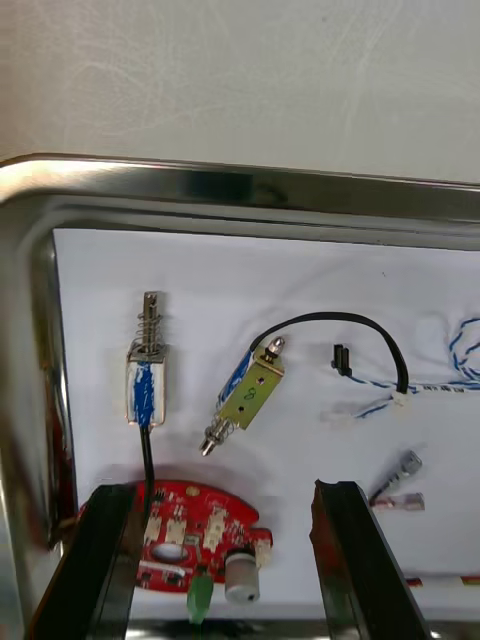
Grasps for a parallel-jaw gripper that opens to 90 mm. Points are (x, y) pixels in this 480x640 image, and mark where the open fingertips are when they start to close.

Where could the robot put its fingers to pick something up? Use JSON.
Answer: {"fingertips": [[393, 478], [408, 517]]}

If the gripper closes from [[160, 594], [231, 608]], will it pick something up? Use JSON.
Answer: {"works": true}

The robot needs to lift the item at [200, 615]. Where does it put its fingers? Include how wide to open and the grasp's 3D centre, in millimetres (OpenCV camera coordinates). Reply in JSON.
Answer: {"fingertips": [[168, 592], [227, 603]], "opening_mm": 31, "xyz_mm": [-16, 145, 196]}

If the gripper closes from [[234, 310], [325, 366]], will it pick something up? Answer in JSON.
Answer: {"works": false, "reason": "misses"}

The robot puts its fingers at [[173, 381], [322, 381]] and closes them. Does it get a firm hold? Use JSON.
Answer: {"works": false, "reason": "blocked"}

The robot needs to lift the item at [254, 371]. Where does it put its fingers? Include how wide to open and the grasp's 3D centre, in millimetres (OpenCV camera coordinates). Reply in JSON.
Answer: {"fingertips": [[206, 369], [281, 409]], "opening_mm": 38, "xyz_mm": [6, 34, 166]}

